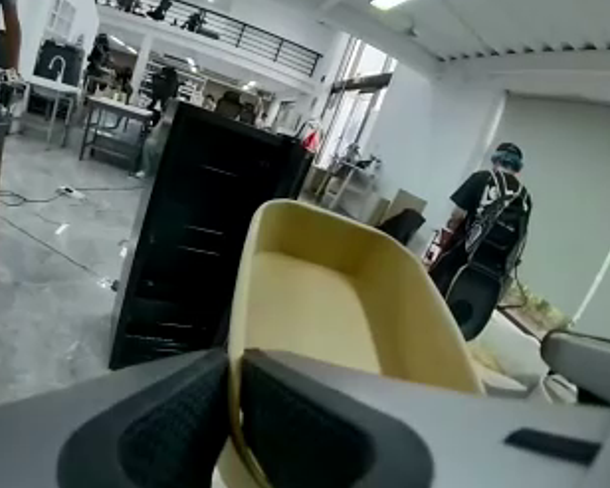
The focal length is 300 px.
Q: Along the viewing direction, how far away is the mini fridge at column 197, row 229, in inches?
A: The mini fridge at column 197, row 229 sits about 37.4 inches away.
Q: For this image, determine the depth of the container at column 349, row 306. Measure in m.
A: Its depth is about 0.188 meters.
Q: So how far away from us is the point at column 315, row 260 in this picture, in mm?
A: 199 millimeters.
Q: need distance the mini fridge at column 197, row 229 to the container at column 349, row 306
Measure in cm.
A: They're about 85.8 centimeters apart.
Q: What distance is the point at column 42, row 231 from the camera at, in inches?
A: About 56.4 inches.
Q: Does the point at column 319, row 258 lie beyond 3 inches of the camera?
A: Yes.
